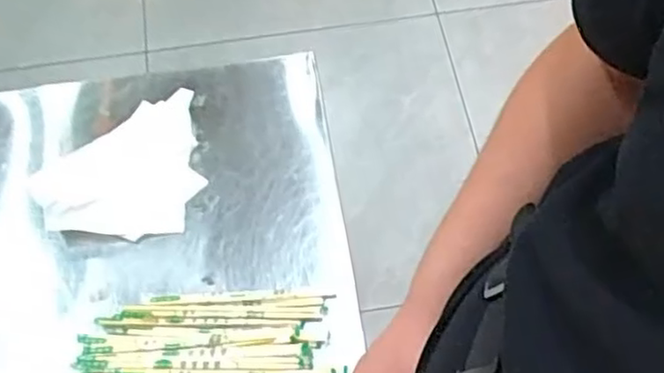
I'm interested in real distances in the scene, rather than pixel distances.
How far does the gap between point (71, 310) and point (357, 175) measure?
1.005 m

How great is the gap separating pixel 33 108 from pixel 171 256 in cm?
26.1

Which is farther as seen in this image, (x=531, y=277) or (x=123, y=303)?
(x=123, y=303)

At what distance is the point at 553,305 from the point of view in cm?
29.3

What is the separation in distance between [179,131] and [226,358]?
0.280 m

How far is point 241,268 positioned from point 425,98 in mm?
1193

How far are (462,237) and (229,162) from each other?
0.374 m

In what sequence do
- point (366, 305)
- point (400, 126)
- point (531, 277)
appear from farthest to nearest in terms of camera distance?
point (400, 126), point (366, 305), point (531, 277)

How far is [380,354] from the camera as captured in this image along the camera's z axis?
51.2 cm

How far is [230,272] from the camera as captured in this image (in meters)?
0.710

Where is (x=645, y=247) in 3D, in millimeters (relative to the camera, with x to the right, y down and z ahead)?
(115, 22, 248)

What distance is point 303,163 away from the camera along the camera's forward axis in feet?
2.529

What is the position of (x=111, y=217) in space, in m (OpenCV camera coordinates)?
(-0.239, 0.034, 0.732)

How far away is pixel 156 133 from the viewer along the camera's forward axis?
0.782m

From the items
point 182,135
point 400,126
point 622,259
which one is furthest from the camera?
point 400,126

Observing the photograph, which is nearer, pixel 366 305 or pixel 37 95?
pixel 37 95

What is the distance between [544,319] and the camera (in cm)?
29.7

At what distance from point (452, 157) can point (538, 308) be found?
4.712 ft

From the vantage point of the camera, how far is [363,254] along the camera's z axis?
1607 mm

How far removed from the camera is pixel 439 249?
19.17 inches

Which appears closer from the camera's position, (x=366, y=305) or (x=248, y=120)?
(x=248, y=120)

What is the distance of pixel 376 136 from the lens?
1.719 metres

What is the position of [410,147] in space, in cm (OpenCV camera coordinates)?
(20.0, -9.9, 171.1)
